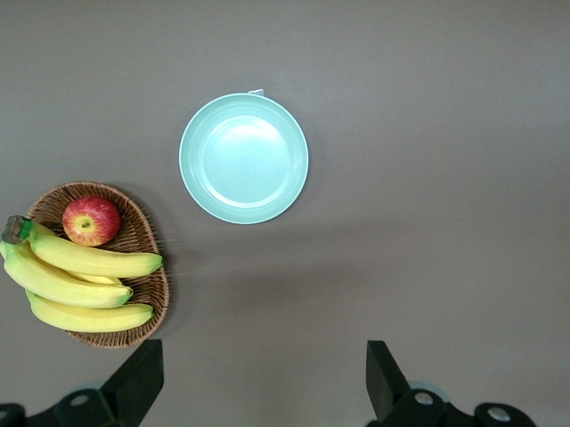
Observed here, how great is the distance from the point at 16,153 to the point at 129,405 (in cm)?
59.1

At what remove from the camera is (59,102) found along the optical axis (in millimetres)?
531

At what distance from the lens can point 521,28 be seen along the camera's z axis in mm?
520

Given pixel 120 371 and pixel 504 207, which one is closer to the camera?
pixel 120 371

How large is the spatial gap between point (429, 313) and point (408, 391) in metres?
0.537

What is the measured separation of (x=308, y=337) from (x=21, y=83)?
2.012ft

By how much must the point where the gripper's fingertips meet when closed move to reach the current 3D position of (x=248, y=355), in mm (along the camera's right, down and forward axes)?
(-60, 181, 440)

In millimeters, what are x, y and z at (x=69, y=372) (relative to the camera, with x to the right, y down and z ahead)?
(-387, 276, 608)

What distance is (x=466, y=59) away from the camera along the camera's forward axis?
52.6cm

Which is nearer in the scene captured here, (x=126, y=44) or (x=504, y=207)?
(x=126, y=44)

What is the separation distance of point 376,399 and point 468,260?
0.522 m

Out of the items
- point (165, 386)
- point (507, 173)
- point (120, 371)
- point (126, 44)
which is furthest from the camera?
point (165, 386)

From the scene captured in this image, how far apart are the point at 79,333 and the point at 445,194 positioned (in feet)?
2.119

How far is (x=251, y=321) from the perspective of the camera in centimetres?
59.4

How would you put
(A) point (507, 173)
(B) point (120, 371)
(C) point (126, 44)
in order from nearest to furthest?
1. (B) point (120, 371)
2. (C) point (126, 44)
3. (A) point (507, 173)

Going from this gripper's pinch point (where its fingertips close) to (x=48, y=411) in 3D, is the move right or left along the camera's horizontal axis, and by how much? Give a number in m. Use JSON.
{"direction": "left", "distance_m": 0.064}

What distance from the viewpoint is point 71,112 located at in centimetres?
53.4

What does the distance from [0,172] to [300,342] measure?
56.5 cm

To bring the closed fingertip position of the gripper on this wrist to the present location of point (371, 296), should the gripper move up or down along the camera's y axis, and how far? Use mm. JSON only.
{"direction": "down", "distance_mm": 73}

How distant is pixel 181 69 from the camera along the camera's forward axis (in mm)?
525

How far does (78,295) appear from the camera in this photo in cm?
50.2

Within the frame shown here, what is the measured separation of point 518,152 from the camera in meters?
0.551

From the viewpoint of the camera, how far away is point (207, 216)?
0.563 meters

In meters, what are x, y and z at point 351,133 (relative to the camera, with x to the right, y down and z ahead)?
(0.100, -0.132, 0.544)

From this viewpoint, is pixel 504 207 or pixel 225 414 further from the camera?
pixel 225 414

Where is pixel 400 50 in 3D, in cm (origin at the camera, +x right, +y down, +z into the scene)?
(17.2, -25.6, 52.4)

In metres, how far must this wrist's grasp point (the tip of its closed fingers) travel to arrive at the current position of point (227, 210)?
0.399
